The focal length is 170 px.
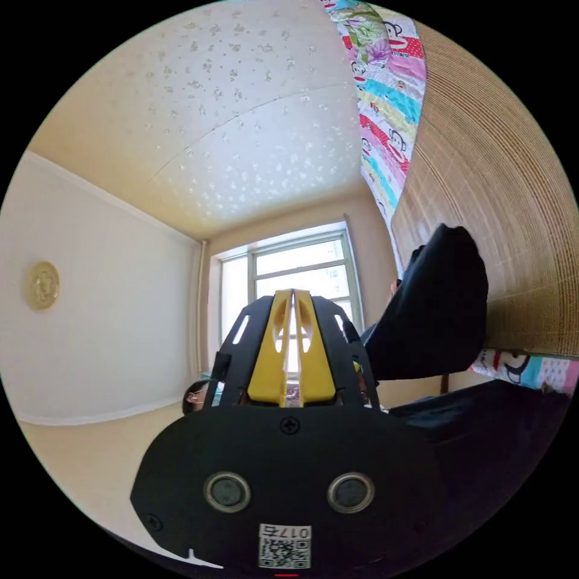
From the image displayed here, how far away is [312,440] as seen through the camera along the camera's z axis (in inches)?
1.61

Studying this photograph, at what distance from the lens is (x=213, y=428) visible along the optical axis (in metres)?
0.042

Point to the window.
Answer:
[283, 271]

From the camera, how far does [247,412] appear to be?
4.8cm

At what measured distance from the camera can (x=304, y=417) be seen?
0.047 metres

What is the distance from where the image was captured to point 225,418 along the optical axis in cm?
4.6

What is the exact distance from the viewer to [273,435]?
42mm
